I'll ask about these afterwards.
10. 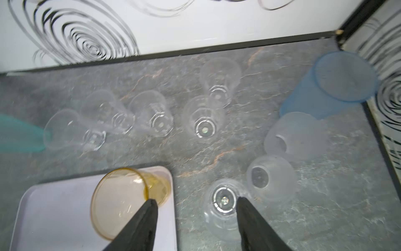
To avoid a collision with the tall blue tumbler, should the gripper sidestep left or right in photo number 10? left
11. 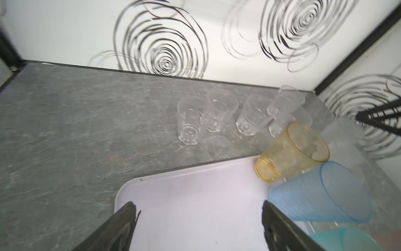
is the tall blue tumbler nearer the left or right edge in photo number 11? right
